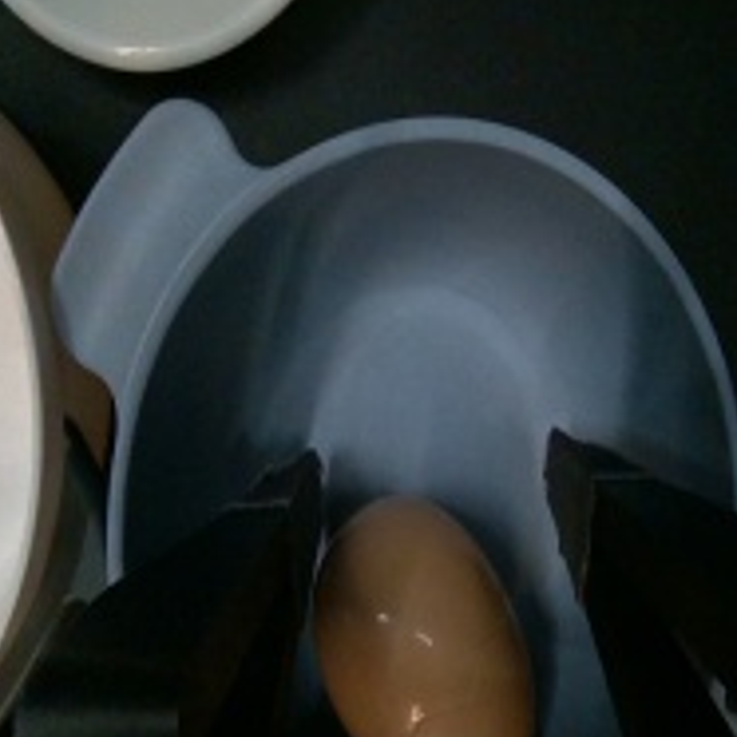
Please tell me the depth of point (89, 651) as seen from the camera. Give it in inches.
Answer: 3.0 in
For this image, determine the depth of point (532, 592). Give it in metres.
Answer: 0.158 m
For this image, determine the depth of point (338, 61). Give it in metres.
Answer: 0.165 m
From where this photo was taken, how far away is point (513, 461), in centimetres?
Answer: 15.9 cm
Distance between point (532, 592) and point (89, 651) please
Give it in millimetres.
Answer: 114 mm
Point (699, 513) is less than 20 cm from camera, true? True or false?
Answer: true
